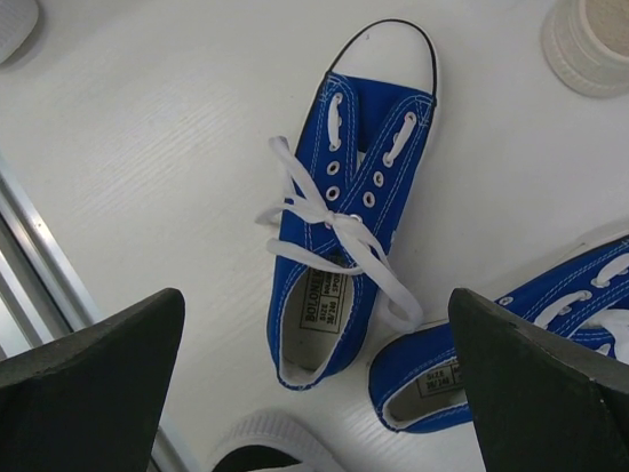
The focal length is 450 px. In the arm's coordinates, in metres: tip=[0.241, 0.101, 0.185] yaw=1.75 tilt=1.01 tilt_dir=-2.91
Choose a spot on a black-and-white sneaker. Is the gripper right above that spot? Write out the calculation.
Black-and-white sneaker: pixel (269, 460)
Spot straight below the gripper: (334, 301)
Gap right in the picture ≈ -0.037 m
Gap up in the picture ≈ -0.093 m
Picture right, in the arm's axes = (cos(yaw), sin(yaw)) = (cos(1.75), sin(1.75)) = (-0.178, 0.984)
Picture up, in the arm's axes = (-sin(yaw), cos(yaw)) = (-0.984, -0.178)
Move = gap right · picture right + gap up · picture up = -0.037 · (-0.178, 0.984) + (-0.093) · (-0.984, -0.178) = (0.098, -0.020) m
Goal = tip + move = (0.241, 0.101) + (0.098, -0.020) = (0.339, 0.081) m
Distance to move = √(0.098² + (-0.020)²) = 0.100 m
Lined up (within 0.02 m)? 0.100 ≥ 0.02, so no
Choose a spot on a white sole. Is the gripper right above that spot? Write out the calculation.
White sole: pixel (271, 429)
Spot straight below the gripper: (334, 301)
Gap right in the picture ≈ -0.042 m
Gap up in the picture ≈ -0.084 m
Picture right, in the arm's axes = (cos(yaw), sin(yaw)) = (cos(1.75), sin(1.75)) = (-0.178, 0.984)
Picture up, in the arm's axes = (-sin(yaw), cos(yaw)) = (-0.984, -0.178)
Move = gap right · picture right + gap up · picture up = -0.042 · (-0.178, 0.984) + (-0.084) · (-0.984, -0.178) = (0.090, -0.026) m
Goal = tip + move = (0.241, 0.101) + (0.090, -0.026) = (0.331, 0.075) m
Distance to move = √(0.090² + (-0.026)²) = 0.094 m
Lined up (within 0.02 m)? 0.094 ≥ 0.02, so no
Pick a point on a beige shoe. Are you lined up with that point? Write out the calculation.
Beige shoe: pixel (616, 32)
Spot straight below the gripper: (334, 301)
Gap right in the picture ≈ 0.173 m
Gap up in the picture ≈ 0.163 m
Picture right, in the arm's axes = (cos(yaw), sin(yaw)) = (cos(1.75), sin(1.75)) = (-0.178, 0.984)
Picture up, in the arm's axes = (-sin(yaw), cos(yaw)) = (-0.984, -0.178)
Move = gap right · picture right + gap up · picture up = 0.173 · (-0.178, 0.984) + 0.163 · (-0.984, -0.178) = (-0.191, 0.141) m
Goal = tip + move = (0.241, 0.101) + (-0.191, 0.141) = (0.050, 0.242) m
Distance to move = √((-0.191)² + 0.141²) = 0.237 m
Lined up (within 0.02 m)? 0.237 ≥ 0.02, so no
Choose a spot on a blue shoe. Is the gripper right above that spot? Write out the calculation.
Blue shoe: pixel (350, 169)
Spot straight below the gripper: (334, 301)
Gap right in the picture ≈ 0.011 m
Gap up in the picture ≈ 0.081 m
Picture right, in the arm's axes = (cos(yaw), sin(yaw)) = (cos(1.75), sin(1.75)) = (-0.178, 0.984)
Picture up, in the arm's axes = (-sin(yaw), cos(yaw)) = (-0.984, -0.178)
Move = gap right · picture right + gap up · picture up = 0.011 · (-0.178, 0.984) + 0.081 · (-0.984, -0.178) = (-0.082, -0.004) m
Goal = tip + move = (0.241, 0.101) + (-0.082, -0.004) = (0.159, 0.097) m
Distance to move = √((-0.082)² + (-0.004)²) = 0.082 m
Lined up (within 0.02 m)? 0.082 ≥ 0.02, so no
